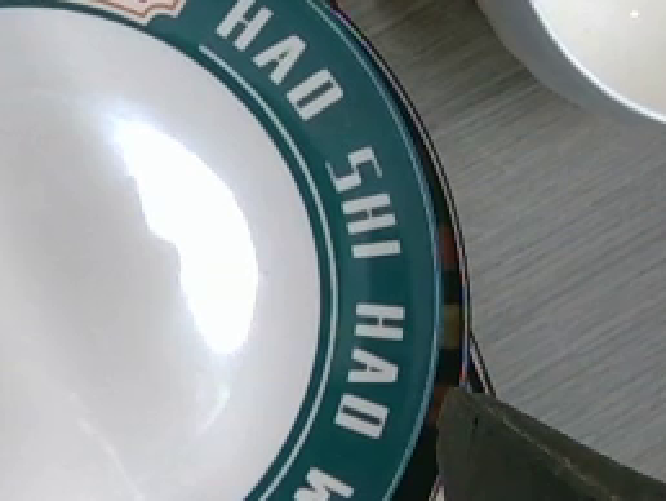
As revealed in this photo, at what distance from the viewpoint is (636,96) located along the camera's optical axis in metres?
0.267

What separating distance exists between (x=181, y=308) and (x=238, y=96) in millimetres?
55

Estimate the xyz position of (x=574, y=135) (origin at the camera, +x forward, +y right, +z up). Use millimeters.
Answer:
(317, 70, 34)

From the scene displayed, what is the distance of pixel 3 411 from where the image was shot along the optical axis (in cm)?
24.4

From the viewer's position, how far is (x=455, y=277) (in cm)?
26.4

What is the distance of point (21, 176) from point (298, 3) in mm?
78

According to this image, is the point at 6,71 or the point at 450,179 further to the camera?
the point at 450,179

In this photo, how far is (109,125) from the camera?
24.5 centimetres

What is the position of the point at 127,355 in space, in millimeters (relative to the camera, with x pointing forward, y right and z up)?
(253, -52, -27)

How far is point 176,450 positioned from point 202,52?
10.0 cm

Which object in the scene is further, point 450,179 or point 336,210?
point 450,179

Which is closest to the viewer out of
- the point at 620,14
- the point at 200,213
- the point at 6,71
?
the point at 6,71

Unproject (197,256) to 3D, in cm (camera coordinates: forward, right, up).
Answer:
(25.6, -3.5, -0.2)

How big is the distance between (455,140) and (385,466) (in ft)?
0.326

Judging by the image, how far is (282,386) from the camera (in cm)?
26.3

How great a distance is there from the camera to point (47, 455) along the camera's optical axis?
0.812ft

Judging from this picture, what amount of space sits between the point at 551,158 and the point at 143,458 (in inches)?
5.92

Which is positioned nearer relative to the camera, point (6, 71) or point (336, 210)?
point (6, 71)

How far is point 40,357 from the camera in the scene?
247mm

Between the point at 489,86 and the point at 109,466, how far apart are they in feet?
0.504

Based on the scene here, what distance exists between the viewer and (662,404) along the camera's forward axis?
13.30 inches

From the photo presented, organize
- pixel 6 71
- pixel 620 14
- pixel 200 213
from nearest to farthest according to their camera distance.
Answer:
pixel 6 71
pixel 200 213
pixel 620 14

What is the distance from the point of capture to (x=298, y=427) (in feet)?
0.865
